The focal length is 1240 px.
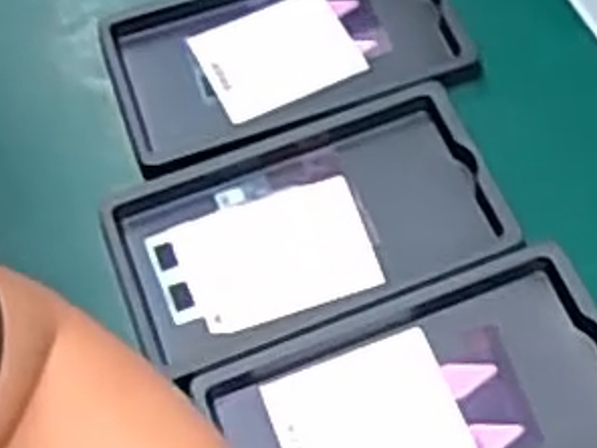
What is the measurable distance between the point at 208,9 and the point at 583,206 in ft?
0.659

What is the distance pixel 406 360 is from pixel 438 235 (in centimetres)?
5.5

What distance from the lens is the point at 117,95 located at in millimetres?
576

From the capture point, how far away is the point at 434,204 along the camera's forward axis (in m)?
0.525

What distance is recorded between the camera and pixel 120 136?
22.19 inches

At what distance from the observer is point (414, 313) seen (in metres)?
0.497

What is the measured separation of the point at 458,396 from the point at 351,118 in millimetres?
136

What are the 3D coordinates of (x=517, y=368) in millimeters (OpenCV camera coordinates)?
(86, 57, 488)

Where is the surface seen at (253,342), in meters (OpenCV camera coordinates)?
(-0.018, 0.047, 0.497)

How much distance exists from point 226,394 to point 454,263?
105 millimetres

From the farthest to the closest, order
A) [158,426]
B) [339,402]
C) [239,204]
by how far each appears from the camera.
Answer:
[239,204] > [339,402] > [158,426]

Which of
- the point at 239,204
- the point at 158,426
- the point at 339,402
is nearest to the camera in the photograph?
the point at 158,426

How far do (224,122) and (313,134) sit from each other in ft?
0.142

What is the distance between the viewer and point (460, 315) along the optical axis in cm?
49.7

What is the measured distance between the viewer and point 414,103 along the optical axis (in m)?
0.548

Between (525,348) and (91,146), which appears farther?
(91,146)

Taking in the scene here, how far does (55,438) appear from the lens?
0.392 meters

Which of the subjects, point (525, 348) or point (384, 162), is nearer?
point (525, 348)

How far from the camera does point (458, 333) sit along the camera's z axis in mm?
495

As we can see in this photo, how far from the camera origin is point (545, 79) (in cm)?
59.3

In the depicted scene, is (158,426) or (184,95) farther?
(184,95)

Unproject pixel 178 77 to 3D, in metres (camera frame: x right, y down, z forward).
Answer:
(-0.056, -0.068, 0.577)
